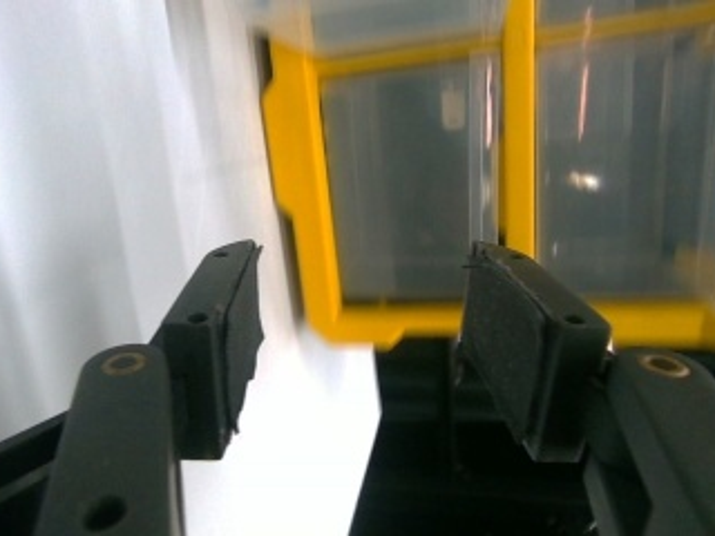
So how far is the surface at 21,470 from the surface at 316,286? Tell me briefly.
About 7.4 inches.
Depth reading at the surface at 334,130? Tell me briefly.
The camera is 9.2 inches from the surface at 334,130.
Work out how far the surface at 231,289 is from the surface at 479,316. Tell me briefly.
approx 2.0 inches
